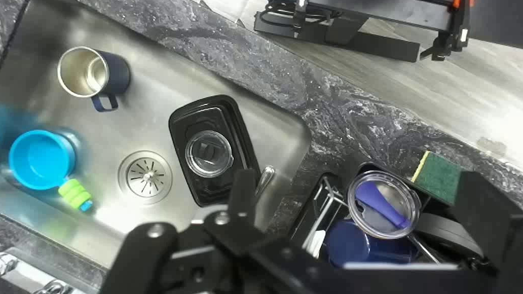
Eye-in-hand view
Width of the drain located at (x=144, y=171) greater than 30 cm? no
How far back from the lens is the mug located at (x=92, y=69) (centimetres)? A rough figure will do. Maybe 74 cm.
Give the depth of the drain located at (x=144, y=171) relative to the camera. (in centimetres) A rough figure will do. Looks like 78 cm.
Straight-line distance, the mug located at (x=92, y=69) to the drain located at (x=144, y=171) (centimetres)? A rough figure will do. About 23 cm.
